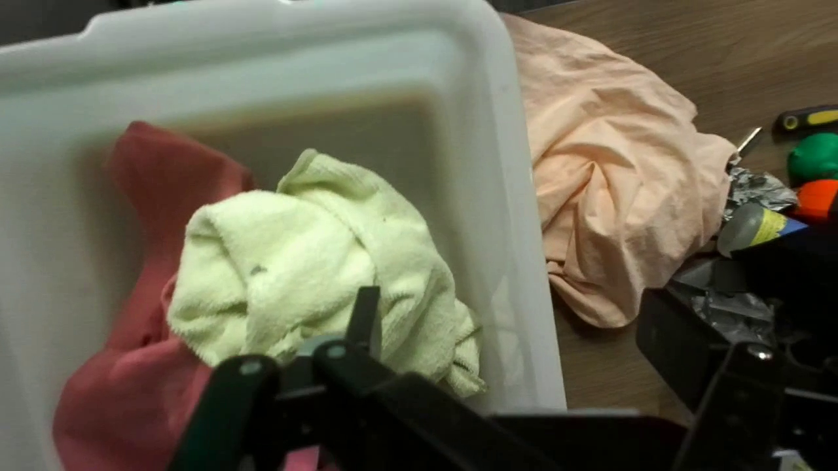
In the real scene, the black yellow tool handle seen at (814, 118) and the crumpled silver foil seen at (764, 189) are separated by 10 centimetres, point to point.
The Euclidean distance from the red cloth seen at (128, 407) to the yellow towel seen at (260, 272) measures 11 centimetres.
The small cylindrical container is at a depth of 56 centimetres.
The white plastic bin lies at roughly 30 centimetres from the camera.
